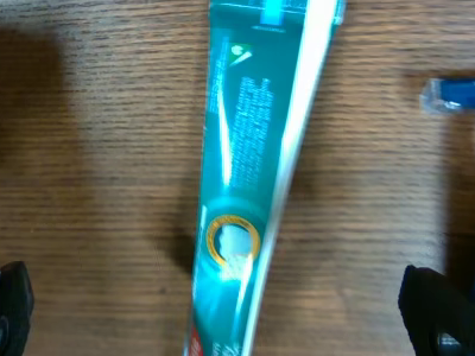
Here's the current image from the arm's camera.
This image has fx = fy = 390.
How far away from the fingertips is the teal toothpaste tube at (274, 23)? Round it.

roughly 3 in

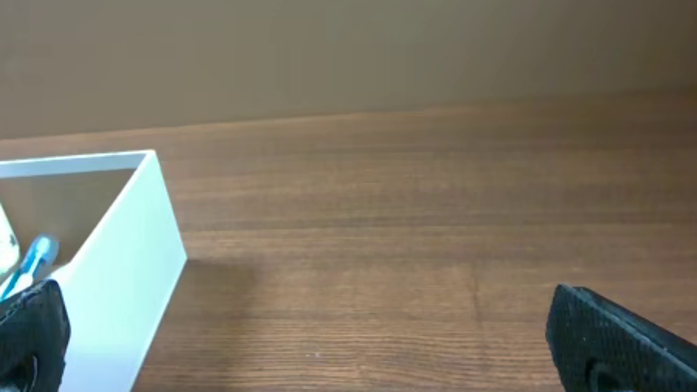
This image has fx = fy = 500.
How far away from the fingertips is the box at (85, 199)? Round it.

roughly 14 in

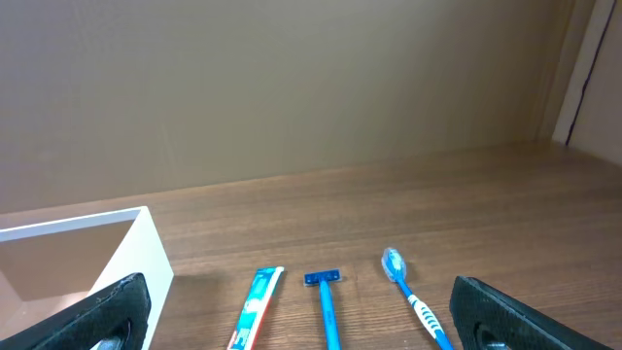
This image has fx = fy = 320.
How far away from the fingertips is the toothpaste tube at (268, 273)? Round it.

roughly 11 in

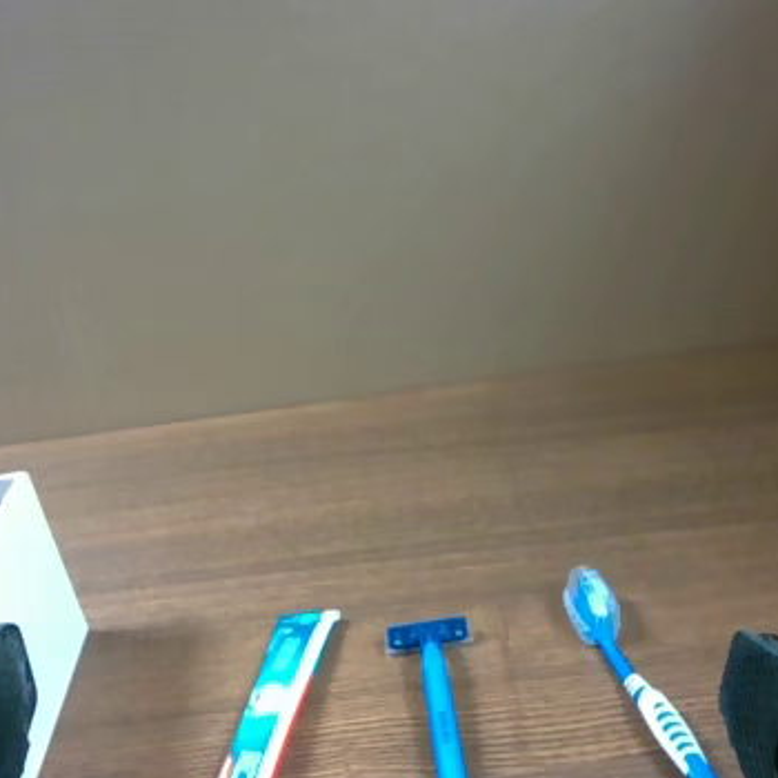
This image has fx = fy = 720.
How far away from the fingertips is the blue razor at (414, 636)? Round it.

roughly 11 in

